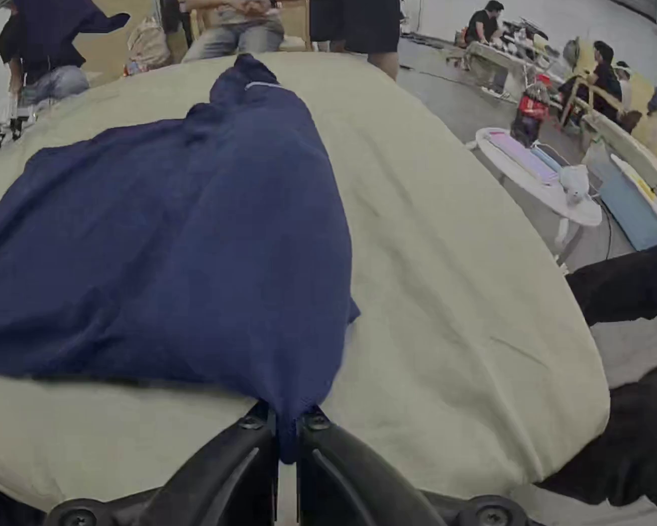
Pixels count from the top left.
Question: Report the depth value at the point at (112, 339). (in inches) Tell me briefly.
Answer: The estimated depth of the point at (112, 339) from the camera is 5.6 in.

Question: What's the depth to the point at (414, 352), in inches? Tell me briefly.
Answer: In this image, the depth of the point at (414, 352) is roughly 7.2 in.

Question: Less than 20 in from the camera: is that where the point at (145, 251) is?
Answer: yes

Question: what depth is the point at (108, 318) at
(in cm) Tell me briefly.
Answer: The point at (108, 318) appears at a camera distance of 14.9 cm.

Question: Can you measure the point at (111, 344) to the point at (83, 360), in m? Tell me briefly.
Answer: From the point at (111, 344) to the point at (83, 360) it is 0.031 m.

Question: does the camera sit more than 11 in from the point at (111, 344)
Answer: no

